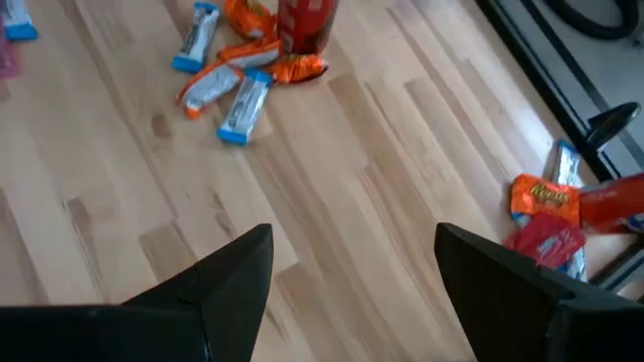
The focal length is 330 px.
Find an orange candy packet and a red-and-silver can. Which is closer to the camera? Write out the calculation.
Orange candy packet: at (539, 196), depth ≈ 40.5 cm
Red-and-silver can: at (294, 18), depth ≈ 34.2 cm
Compare the depths: 34.2 < 40.5
Closer to the camera: red-and-silver can
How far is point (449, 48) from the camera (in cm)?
45.8
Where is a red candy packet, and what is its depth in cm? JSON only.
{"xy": [550, 239], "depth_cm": 39.1}
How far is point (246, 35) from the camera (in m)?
0.40
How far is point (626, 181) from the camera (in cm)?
37.0
